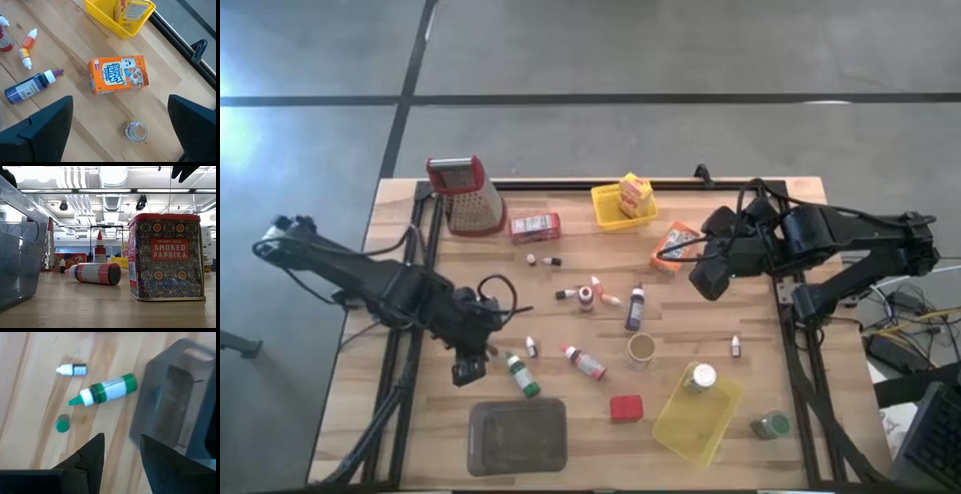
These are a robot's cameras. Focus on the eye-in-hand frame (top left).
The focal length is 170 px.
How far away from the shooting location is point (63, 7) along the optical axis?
0.427 metres

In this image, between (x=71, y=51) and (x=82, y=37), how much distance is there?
45 millimetres

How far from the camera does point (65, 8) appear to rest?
427 millimetres

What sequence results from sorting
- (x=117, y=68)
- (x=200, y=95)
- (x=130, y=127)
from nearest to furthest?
(x=130, y=127)
(x=117, y=68)
(x=200, y=95)

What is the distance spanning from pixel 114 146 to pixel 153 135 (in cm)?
9.4

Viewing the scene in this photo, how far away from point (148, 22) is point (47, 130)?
1.505 ft

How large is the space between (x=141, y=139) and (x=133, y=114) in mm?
73

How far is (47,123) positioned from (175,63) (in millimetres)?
444

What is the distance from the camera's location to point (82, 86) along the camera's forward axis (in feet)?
1.292

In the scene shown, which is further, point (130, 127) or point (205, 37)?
point (205, 37)

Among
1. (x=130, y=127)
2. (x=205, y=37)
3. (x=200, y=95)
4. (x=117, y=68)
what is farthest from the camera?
(x=205, y=37)

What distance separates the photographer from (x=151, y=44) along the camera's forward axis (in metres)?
0.456

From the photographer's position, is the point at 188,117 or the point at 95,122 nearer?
the point at 188,117

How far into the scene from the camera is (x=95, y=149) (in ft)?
1.219

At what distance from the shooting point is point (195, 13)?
5.316ft

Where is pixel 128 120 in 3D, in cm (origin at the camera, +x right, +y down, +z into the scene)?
(4.7, 9.1, 40.0)

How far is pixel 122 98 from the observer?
1.340 ft

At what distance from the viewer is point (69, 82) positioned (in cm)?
39.0

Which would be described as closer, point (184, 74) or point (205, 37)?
point (184, 74)

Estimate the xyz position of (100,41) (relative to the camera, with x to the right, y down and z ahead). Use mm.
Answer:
(-20, -98, 427)

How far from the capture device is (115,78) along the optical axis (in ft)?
1.216

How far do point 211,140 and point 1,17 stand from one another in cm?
44.2

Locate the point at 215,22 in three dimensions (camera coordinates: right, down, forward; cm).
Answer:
(104.8, -57.5, 164.7)
